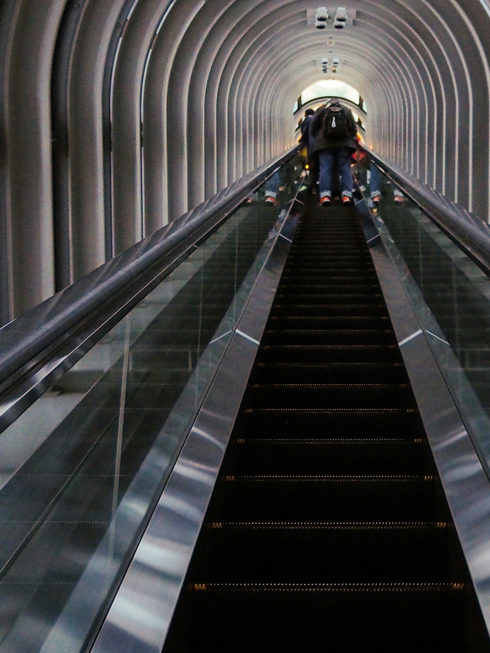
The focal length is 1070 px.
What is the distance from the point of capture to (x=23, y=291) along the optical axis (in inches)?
448

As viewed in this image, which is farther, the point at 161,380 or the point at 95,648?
the point at 161,380

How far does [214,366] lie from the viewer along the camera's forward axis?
631 cm

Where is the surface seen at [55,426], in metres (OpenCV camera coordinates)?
(-0.58, 0.30, 3.42)

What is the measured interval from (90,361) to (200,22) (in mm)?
18006

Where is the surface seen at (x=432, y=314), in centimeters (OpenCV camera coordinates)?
(121, -8, 687)

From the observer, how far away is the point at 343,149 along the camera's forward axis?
19980mm

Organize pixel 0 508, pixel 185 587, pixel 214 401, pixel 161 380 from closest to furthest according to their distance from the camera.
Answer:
pixel 0 508 → pixel 185 587 → pixel 161 380 → pixel 214 401

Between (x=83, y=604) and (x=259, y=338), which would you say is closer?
(x=83, y=604)

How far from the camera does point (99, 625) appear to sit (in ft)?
10.9

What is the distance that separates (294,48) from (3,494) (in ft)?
115

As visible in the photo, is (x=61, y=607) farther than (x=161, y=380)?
No

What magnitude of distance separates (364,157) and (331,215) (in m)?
1.53

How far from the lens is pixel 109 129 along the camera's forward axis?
15.2m

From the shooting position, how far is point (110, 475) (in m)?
3.82

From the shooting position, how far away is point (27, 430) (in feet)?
10.4

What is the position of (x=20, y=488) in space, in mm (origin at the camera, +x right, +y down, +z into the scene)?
(-602, 431, 2996)

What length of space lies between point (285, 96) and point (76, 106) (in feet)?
114

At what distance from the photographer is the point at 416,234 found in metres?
8.93

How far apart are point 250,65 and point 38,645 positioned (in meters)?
30.1

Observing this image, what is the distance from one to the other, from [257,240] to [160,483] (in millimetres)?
6353

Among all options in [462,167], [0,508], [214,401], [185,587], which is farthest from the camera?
[462,167]

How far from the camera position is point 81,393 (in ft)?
12.3
